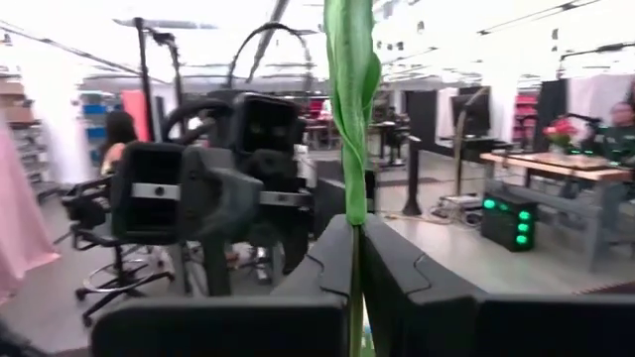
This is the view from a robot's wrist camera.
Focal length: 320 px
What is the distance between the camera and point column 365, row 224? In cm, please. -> about 9.5 centimetres
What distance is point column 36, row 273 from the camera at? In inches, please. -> about 114.2 inches
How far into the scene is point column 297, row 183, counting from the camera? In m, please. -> about 0.255 metres
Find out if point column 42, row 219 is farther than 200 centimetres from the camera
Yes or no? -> yes
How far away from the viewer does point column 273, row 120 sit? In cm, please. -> about 26.0 centimetres
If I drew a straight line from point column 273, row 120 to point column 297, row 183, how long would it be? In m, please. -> about 0.055 metres
